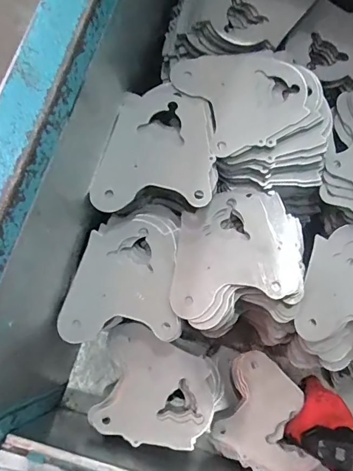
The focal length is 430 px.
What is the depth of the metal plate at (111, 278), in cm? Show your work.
Endpoints: (165, 217), (165, 341)
True span ≈ 14.3 cm
Apparent span = 341 − 217 = 124 px
Distance = focal length × true span ÷ apparent span = 430 × 14.3 ÷ 124 = 49.6 cm
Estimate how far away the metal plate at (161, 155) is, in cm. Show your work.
Endpoints: (127, 93), (127, 204)
True span ≈ 12.8 cm
Apparent span = 204 − 93 = 111 px
Distance = focal length × true span ÷ apparent span = 430 × 12.8 ÷ 111 = 49.6 cm
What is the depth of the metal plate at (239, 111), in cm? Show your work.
Endpoints: (172, 85), (307, 85)
True span ≈ 16.1 cm
Apparent span = 307 − 172 = 135 px
Distance = focal length × true span ÷ apparent span = 430 × 16.1 ÷ 135 = 51.3 cm
